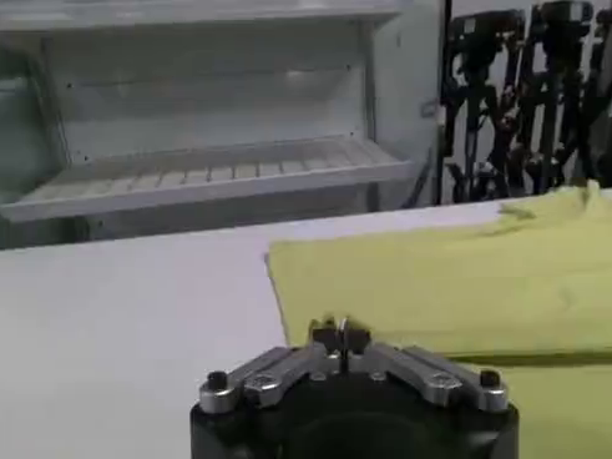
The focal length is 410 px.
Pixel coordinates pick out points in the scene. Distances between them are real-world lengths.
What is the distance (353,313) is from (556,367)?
5.52 inches

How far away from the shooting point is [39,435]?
0.772ft

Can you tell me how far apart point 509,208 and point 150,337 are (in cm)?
41.7

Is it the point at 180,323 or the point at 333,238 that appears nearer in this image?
the point at 180,323

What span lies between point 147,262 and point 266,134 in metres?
0.910

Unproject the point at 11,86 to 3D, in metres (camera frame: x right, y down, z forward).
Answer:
(-0.714, -0.347, 1.011)

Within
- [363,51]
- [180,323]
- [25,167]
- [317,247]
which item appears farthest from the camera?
[363,51]

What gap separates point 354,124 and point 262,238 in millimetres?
930

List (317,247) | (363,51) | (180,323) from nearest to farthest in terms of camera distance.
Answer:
1. (180,323)
2. (317,247)
3. (363,51)

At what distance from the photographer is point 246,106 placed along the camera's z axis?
1.237m

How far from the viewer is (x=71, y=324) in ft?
1.095

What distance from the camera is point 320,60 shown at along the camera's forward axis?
1230 mm

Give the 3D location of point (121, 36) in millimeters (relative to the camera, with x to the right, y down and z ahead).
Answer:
(-497, -520, 1120)

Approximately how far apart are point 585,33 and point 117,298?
131.8 centimetres

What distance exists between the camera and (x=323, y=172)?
945 millimetres

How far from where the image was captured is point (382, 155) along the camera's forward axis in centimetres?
108.8

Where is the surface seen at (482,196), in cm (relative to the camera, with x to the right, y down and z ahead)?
(47.9, -9.0, 110.0)

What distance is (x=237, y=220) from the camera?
4.309 ft

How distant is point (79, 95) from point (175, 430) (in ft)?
3.844

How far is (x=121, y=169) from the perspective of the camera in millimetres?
1096

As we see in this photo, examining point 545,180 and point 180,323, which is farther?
point 545,180

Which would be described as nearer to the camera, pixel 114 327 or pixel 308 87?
pixel 114 327

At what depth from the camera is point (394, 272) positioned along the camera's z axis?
0.374 metres
